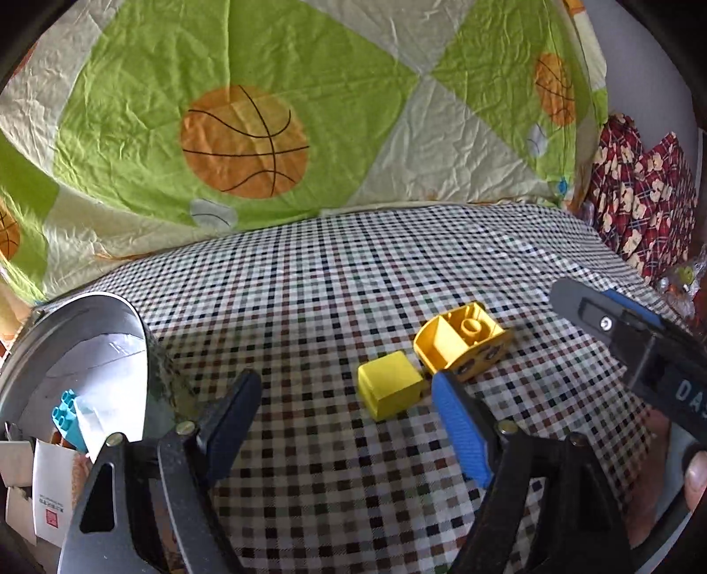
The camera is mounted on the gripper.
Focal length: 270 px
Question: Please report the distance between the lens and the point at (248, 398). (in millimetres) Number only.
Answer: 92

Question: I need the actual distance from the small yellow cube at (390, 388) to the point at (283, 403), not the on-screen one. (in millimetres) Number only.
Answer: 71

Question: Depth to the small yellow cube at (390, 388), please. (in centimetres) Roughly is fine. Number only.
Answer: 14

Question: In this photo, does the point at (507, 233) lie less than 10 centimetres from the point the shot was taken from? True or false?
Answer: false

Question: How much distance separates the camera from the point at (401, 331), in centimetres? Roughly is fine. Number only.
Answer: 21

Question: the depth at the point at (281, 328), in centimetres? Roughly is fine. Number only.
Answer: 22

